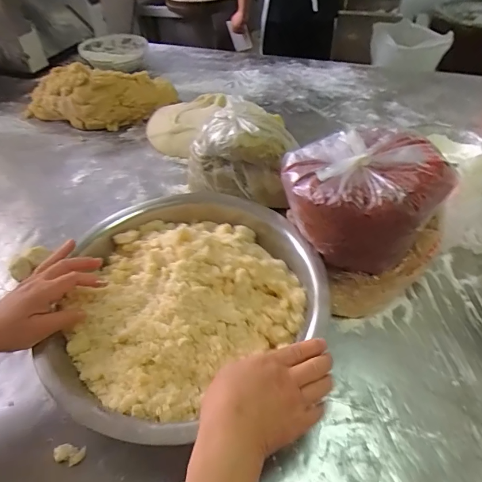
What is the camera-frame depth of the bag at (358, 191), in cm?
51.9
